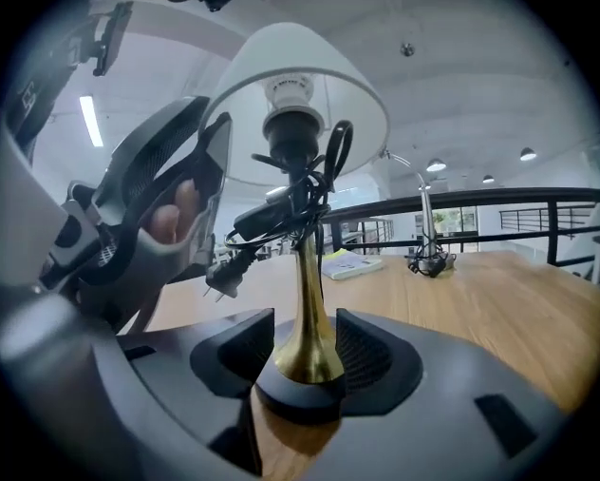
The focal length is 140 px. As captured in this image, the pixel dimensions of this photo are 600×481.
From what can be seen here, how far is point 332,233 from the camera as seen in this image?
37.45 inches

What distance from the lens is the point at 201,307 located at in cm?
29.0

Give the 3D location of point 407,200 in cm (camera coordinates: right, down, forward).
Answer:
(56.5, -21.2, 63.3)

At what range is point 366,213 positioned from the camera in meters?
0.786

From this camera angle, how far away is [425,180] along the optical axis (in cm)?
418.7

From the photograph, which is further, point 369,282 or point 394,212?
point 394,212

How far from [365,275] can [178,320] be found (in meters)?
0.477

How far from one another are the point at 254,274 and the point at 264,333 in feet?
1.669

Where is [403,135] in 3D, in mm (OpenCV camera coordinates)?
(2771, -2813, 2809)

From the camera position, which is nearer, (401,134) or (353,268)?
(353,268)

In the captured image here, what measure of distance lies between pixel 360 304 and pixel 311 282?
19.1cm

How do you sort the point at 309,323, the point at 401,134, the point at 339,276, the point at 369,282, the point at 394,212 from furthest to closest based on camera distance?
the point at 401,134, the point at 394,212, the point at 339,276, the point at 369,282, the point at 309,323

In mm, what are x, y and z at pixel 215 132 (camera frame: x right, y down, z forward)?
(-49, -62, 65)

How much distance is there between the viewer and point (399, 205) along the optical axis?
2.159 ft

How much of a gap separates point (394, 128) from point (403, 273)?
4287mm

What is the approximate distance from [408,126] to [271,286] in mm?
4615

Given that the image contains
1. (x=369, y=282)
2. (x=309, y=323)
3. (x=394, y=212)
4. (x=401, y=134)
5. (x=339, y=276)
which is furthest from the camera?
(x=401, y=134)

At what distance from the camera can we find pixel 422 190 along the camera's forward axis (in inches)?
13.95

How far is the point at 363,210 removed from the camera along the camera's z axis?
0.787 meters

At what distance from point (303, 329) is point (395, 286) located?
27.8cm

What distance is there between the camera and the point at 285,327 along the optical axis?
0.578ft

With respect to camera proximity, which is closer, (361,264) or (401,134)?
(361,264)

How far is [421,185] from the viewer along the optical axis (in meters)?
0.351
